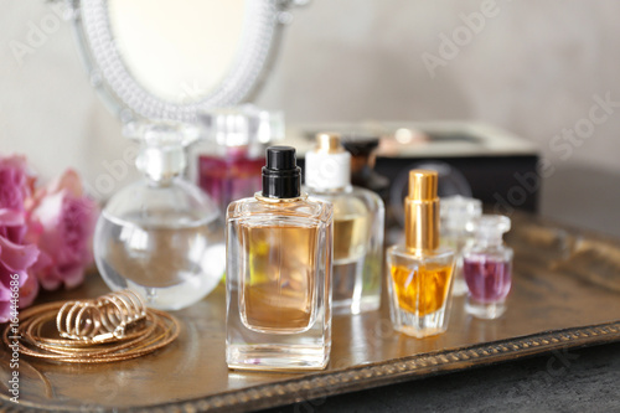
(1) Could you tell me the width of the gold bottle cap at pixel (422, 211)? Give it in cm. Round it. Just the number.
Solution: 2
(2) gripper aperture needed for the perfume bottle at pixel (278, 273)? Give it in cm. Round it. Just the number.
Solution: 6
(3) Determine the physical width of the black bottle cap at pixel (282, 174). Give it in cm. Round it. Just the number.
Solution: 2
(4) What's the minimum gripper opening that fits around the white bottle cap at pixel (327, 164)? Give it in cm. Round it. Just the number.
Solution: 3
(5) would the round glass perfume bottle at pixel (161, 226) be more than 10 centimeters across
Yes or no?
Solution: No
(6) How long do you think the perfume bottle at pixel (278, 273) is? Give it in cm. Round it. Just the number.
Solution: 12
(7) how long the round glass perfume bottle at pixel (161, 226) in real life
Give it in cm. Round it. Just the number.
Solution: 11
